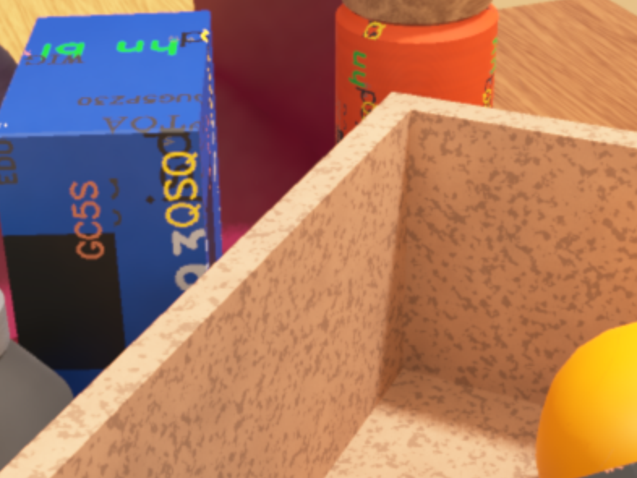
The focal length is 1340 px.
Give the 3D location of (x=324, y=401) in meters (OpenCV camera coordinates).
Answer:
(0.002, 0.058, 0.481)

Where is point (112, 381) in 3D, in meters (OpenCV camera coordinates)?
(-0.055, 0.038, 0.351)

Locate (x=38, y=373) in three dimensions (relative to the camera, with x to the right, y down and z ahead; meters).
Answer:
(-0.082, 0.039, 0.386)

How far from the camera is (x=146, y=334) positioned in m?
0.37

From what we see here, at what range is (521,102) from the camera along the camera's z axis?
0.80 metres

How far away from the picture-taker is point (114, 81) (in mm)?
420

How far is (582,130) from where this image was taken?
48.2 cm

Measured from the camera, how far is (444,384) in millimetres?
548

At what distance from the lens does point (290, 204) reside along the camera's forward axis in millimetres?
436

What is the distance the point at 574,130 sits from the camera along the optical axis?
482 mm

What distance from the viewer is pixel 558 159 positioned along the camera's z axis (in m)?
0.48

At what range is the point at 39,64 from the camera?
1.423ft
